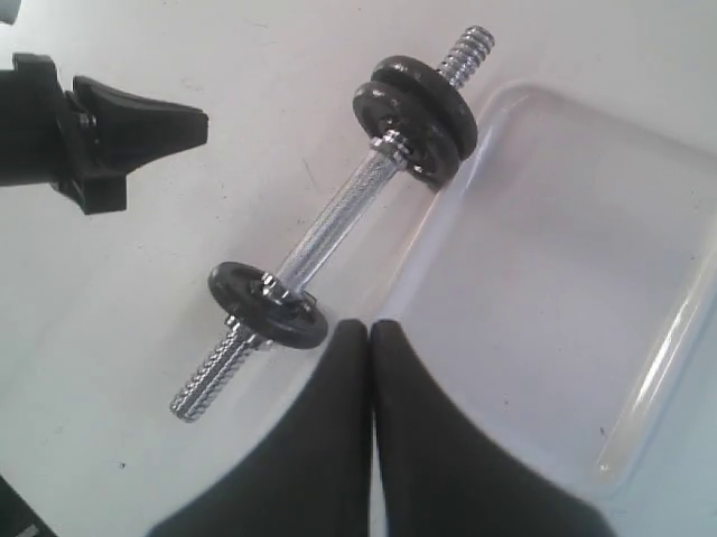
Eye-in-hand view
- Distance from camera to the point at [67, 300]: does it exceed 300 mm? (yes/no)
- yes
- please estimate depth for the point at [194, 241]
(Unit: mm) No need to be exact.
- Depth: 488 mm.
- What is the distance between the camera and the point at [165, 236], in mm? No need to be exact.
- Looks like 495 mm.
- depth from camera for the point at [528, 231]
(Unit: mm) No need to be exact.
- That's 438 mm.
